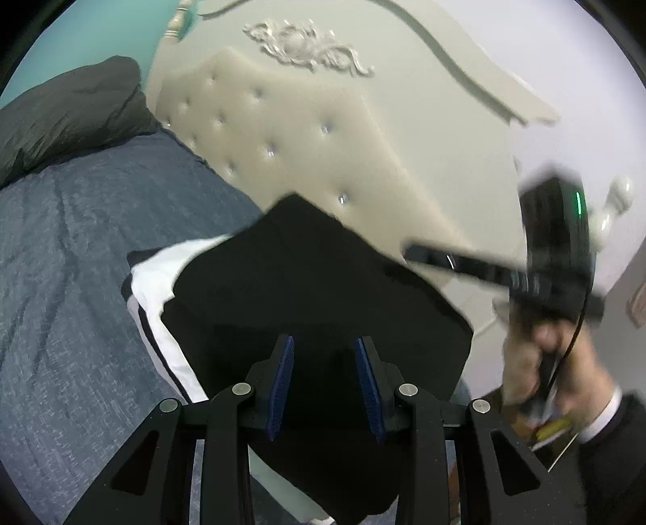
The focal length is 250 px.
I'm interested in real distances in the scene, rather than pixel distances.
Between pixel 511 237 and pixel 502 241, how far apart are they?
2.0 cm

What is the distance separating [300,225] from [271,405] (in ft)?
0.59

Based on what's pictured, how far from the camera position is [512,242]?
0.34m

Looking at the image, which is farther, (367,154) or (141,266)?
(367,154)

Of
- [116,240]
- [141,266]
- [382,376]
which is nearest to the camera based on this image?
[382,376]

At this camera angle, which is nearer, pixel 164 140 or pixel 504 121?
pixel 504 121

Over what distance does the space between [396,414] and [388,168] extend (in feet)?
1.30

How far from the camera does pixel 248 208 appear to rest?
1.750ft

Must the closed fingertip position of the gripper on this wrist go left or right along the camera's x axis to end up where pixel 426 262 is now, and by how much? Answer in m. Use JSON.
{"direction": "right", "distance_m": 0.077}

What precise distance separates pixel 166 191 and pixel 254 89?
1.000ft

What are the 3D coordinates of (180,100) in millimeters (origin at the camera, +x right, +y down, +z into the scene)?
(-446, -542, 536)

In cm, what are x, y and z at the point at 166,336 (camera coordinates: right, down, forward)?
(-15.2, 5.9, 20.1)

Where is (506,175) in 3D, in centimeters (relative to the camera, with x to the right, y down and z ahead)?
(29.4, -16.1, 29.7)

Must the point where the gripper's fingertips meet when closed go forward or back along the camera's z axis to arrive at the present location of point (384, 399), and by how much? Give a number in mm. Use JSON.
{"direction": "back", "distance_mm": 57}

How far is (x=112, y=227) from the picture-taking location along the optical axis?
353 mm

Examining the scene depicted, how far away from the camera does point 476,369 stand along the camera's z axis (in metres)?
0.54

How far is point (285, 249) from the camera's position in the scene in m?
0.21

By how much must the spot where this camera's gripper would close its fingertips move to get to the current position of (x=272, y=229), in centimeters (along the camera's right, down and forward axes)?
(-4.7, -7.6, 9.1)

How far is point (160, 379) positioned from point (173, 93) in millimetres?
832

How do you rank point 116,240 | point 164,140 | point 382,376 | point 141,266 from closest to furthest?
1. point 382,376
2. point 141,266
3. point 116,240
4. point 164,140

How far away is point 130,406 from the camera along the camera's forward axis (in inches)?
8.17

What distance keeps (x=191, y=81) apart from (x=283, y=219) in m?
0.68

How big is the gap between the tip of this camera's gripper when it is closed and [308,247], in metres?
0.10

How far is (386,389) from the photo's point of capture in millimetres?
79

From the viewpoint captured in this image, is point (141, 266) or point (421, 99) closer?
point (141, 266)

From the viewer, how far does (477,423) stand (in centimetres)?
5.5

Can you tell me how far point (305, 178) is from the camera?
1.524 ft
